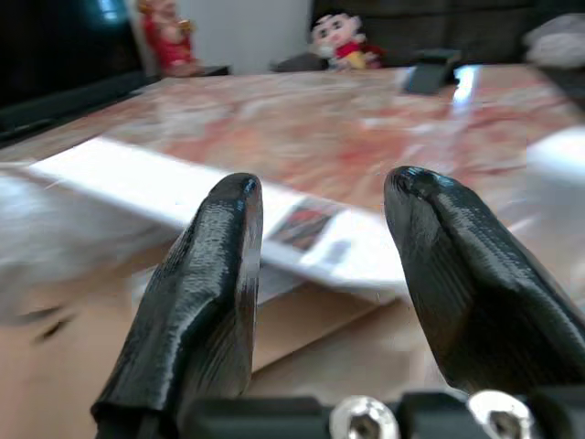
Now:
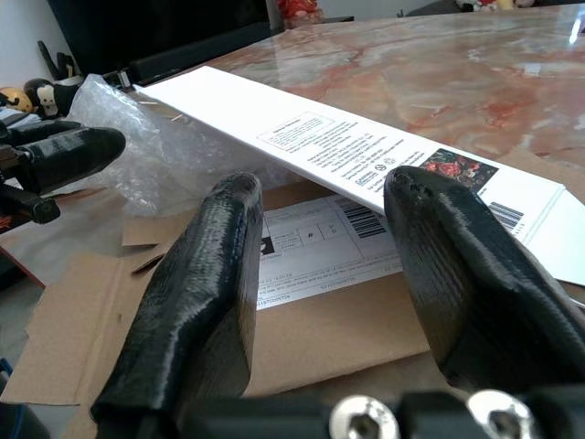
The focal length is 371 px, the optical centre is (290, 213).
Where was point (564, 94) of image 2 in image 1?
[390, 143]
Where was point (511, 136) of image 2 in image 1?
[356, 178]
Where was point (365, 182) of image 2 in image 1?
hidden
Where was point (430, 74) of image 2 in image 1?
[296, 127]
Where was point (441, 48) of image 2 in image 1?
[303, 103]
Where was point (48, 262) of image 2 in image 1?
out of view
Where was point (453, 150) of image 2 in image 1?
[306, 198]
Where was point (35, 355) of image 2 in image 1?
out of view
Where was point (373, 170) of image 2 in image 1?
hidden
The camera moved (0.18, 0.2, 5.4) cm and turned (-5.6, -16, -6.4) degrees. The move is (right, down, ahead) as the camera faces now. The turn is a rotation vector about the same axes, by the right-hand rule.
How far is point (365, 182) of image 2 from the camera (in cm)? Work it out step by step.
In image 1: hidden, so can't triangulate
Depth: about 15.6 cm
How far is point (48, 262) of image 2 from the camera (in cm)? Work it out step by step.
In image 1: out of view, so can't triangulate
Depth: about 24.3 cm
